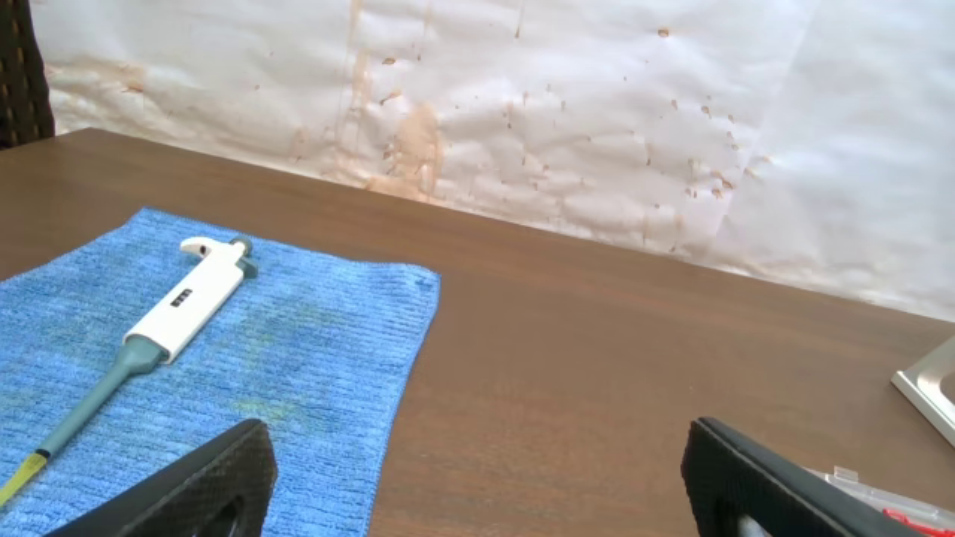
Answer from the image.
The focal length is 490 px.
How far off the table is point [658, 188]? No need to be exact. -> 82 millimeters
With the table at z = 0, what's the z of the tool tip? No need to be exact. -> 170 millimeters
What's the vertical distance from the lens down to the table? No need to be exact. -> 248 millimeters
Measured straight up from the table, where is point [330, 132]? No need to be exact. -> 60 millimeters
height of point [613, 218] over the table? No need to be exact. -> 33 millimeters
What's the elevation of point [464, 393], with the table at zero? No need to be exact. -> 0 millimeters
